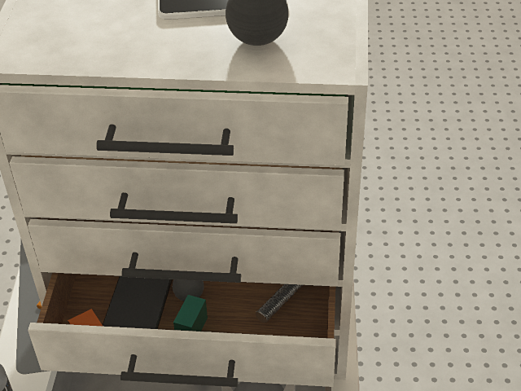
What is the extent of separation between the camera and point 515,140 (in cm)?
279.6

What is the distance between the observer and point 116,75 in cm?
95.8

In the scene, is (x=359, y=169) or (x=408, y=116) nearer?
(x=359, y=169)

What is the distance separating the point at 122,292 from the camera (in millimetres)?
1268

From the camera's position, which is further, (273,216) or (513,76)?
(513,76)

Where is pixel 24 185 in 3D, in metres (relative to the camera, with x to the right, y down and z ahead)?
(-0.272, -0.012, 1.063)

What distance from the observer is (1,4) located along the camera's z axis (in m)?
3.385

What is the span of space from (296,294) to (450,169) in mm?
1548

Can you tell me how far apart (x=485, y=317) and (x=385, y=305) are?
9.91 inches

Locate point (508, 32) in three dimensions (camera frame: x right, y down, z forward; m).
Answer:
(0.857, -0.564, 3.191)

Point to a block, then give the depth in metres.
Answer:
[191,314], 1.198 metres

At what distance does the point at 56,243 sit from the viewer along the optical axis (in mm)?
1132

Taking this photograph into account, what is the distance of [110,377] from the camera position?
130.1cm

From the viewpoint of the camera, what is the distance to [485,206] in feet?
8.540

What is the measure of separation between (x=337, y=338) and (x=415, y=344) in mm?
982

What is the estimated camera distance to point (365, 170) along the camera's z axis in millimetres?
2717

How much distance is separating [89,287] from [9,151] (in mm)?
315

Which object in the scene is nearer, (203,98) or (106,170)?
(203,98)
